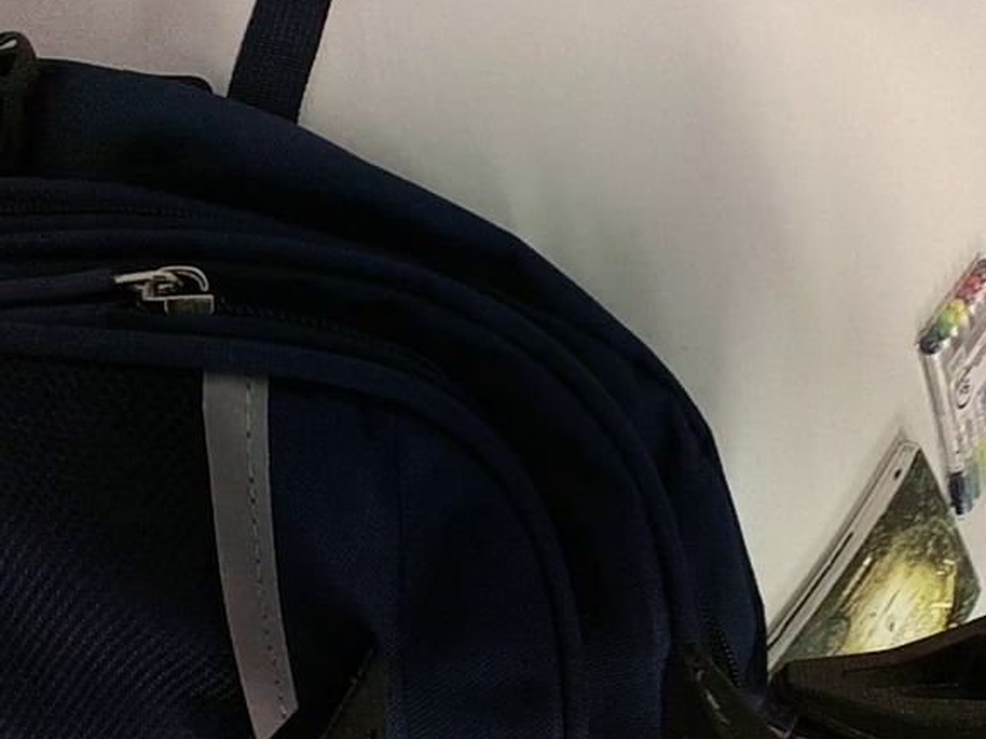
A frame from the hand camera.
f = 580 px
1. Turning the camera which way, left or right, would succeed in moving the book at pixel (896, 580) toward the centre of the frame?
right
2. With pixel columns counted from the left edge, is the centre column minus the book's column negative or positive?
negative
